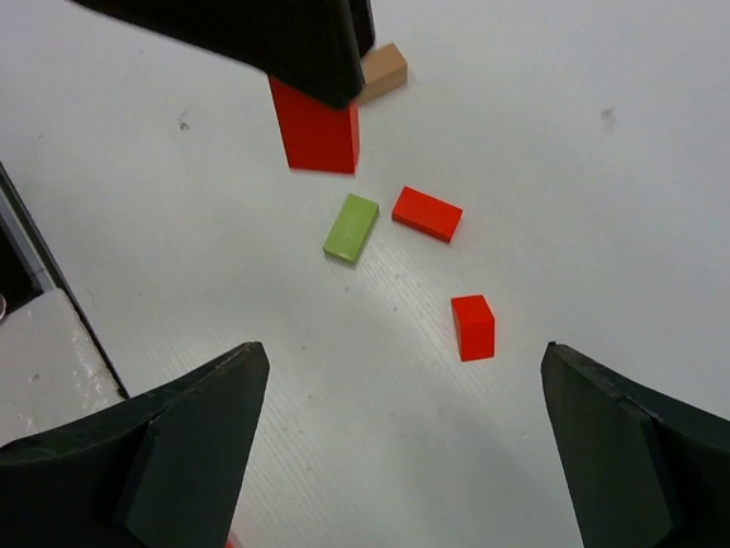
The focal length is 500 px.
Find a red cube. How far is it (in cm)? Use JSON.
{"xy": [474, 327], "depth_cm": 35.2}
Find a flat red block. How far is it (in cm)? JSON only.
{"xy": [426, 213], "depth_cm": 38.1}
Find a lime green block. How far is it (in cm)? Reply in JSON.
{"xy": [352, 226], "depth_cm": 37.7}
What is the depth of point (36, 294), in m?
0.370
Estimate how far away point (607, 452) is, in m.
0.100
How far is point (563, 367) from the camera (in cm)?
12.8
